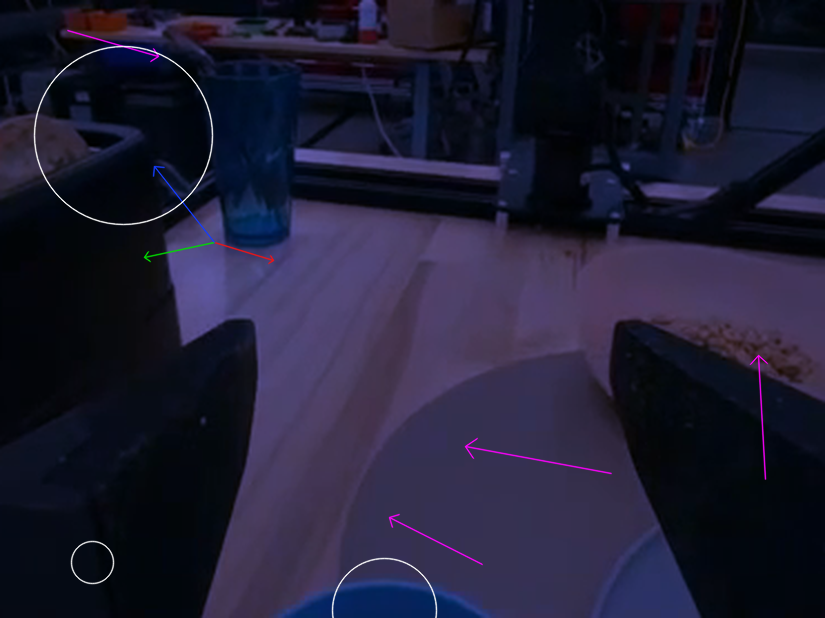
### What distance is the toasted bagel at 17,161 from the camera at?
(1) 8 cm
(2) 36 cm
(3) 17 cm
(2) 36 cm

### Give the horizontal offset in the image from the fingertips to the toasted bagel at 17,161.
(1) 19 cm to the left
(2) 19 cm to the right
(1) 19 cm to the left

